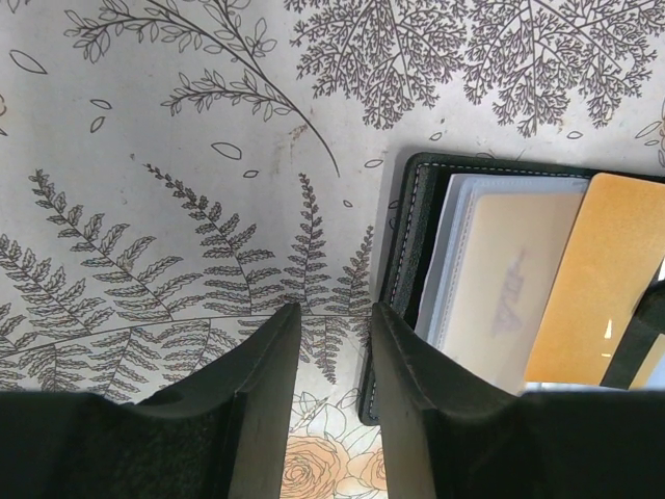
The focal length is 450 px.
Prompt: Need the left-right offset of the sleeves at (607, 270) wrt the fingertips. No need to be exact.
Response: Right: 10 centimetres

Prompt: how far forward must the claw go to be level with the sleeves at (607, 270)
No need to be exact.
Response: 2 centimetres

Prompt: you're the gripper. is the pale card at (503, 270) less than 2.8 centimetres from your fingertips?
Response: No

